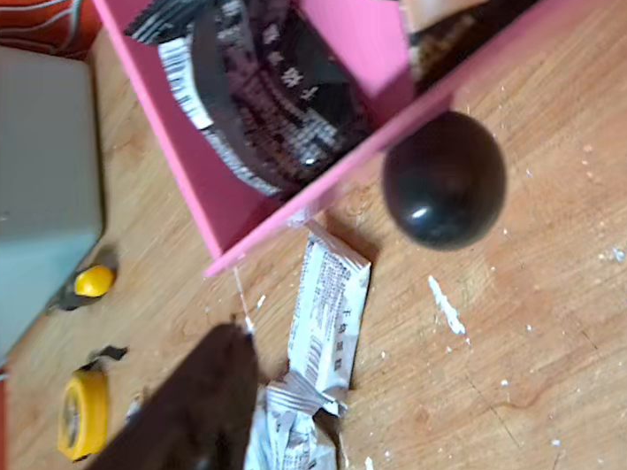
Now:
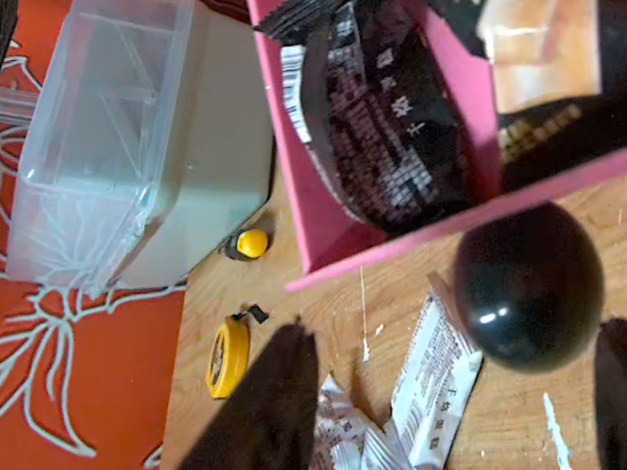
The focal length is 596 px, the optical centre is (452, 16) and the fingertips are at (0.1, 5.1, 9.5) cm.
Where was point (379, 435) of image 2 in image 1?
[282, 387]
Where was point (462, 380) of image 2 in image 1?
[355, 298]
